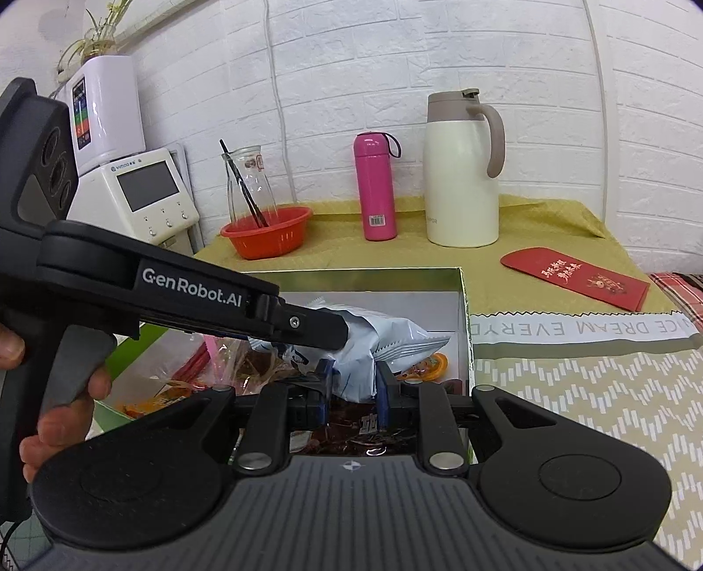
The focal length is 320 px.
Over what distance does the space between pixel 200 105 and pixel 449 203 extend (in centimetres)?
62.0

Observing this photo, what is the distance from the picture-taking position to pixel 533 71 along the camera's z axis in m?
0.438

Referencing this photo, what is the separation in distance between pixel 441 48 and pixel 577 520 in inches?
25.92

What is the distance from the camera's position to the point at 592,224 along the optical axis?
50.0 cm

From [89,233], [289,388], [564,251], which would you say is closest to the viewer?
[89,233]

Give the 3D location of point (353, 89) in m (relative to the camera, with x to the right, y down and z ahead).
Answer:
(0.001, -0.379, 0.552)

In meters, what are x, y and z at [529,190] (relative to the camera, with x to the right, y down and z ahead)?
(0.337, -0.183, 0.544)

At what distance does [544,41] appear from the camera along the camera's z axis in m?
0.399

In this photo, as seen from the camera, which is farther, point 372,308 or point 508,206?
point 508,206

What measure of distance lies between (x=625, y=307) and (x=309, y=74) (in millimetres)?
661

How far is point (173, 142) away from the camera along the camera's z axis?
2.304 ft

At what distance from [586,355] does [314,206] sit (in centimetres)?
57.5

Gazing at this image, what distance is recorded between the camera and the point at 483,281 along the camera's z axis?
1.297 ft

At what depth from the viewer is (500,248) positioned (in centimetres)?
48.4

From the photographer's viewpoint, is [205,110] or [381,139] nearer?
[381,139]

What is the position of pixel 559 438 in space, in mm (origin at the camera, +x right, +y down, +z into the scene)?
(45, 34, 56)

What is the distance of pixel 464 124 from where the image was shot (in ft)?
1.434

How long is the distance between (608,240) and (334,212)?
551mm

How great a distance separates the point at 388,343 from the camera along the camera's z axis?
154 millimetres

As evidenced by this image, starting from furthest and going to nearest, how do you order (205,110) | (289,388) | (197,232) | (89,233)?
1. (197,232)
2. (205,110)
3. (289,388)
4. (89,233)

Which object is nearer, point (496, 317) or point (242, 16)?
point (496, 317)

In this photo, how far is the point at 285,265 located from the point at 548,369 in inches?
16.40

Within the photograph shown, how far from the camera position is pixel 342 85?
55.4cm
